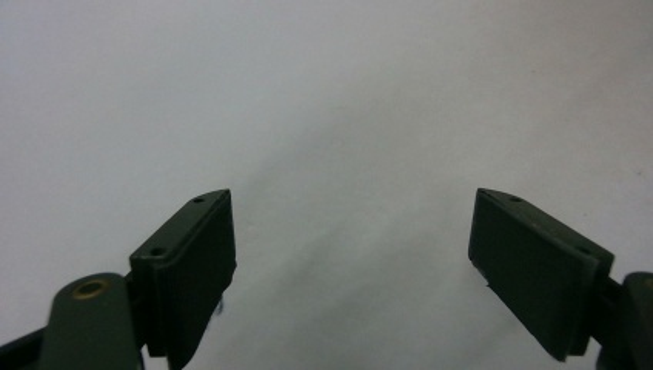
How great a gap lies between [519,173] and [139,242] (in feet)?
0.537

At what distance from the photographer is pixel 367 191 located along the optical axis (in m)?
0.139

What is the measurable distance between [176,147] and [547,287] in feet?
0.529

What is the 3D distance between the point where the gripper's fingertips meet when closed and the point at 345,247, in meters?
0.025

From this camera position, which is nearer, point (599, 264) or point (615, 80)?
point (599, 264)

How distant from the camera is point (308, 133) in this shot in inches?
6.16

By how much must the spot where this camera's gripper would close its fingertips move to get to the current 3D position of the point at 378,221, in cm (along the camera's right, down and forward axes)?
(1.1, 0.7, 2.0)

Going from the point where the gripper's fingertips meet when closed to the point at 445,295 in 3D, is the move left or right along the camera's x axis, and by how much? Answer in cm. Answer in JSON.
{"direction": "right", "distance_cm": 3.3}

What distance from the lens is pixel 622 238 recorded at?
11.5 cm

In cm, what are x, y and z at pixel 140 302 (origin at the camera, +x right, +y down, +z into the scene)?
(-3.7, 2.3, 6.5)

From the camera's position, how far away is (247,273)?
0.440 feet

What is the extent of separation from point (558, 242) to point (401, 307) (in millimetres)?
64

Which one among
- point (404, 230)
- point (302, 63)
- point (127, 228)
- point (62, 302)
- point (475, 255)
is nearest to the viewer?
point (62, 302)

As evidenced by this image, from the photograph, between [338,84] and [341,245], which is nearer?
[341,245]

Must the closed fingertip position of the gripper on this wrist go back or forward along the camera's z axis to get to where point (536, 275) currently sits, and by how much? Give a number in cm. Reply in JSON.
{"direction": "back", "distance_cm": 4.1}

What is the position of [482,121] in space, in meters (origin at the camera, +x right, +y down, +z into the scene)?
(0.067, -0.028, 0.143)

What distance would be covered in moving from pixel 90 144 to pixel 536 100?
0.221 meters

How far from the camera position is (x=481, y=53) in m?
0.158

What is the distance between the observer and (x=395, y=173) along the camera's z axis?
14.0 cm

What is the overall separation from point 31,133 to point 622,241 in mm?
286

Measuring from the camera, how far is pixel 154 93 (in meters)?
0.186

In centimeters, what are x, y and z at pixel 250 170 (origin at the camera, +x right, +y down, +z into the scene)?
(-3.5, -0.7, 15.4)

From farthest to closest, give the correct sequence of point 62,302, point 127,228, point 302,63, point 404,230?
point 302,63 → point 127,228 → point 404,230 → point 62,302

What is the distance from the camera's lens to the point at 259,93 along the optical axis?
172mm

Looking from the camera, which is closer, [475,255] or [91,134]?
[475,255]

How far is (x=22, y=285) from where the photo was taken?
0.150 meters

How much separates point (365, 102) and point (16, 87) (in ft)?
0.728
